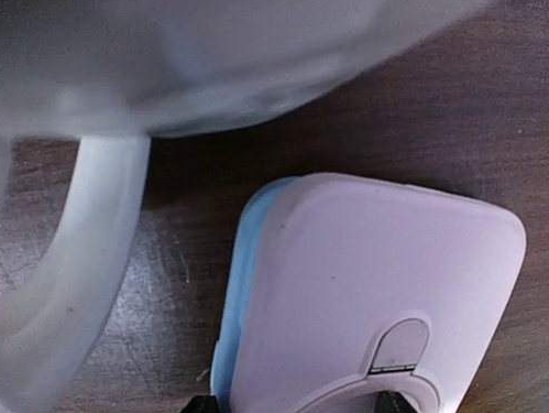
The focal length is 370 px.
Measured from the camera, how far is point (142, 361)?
0.331ft

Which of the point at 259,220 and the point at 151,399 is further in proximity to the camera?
the point at 151,399

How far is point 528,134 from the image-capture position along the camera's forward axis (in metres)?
0.093

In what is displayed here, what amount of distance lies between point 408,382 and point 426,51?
0.087 meters

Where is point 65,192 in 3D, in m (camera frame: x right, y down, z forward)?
(-0.053, -0.004, 0.085)

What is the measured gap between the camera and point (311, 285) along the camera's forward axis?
77 millimetres

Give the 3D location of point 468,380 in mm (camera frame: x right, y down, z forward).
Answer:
(58, 53, 94)

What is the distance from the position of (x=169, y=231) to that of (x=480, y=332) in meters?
0.088

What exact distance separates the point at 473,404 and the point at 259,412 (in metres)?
0.099

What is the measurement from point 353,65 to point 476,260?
5.6cm

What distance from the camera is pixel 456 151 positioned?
92 mm

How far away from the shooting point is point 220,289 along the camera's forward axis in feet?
0.316

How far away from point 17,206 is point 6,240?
12mm

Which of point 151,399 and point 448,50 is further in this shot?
point 151,399

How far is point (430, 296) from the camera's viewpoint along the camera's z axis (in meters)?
0.082

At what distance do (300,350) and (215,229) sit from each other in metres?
0.036

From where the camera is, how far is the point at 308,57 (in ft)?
0.263

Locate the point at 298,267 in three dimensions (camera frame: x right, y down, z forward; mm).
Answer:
(5, 12, 76)

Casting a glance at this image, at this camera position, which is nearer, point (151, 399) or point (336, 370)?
point (336, 370)

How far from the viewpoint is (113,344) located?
99 millimetres

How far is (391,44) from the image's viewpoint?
0.082 meters
